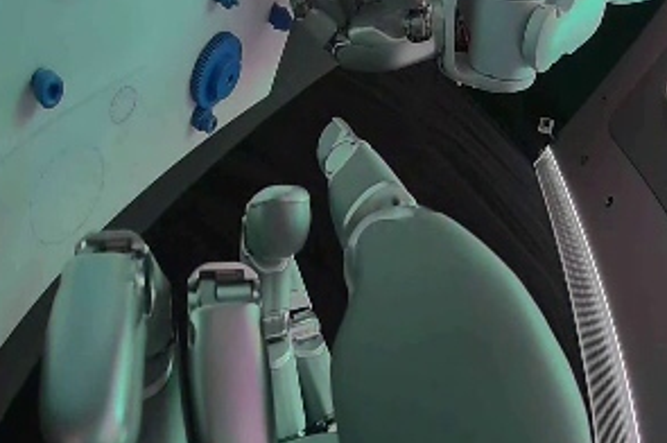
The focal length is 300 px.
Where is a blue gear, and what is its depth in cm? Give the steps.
Pixel: (215, 77)
Endpoints: (193, 118), (234, 36)
Size in pixels = √((234 − 193)² + (118 − 36)²) = 92 px
Physical size ≈ 7.3 cm
Depth = focal length × physical size / size in pixels = 300 × 7.3 / 92 = 23.8 cm
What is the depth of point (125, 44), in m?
0.13
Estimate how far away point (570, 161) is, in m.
2.10
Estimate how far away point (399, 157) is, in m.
1.32
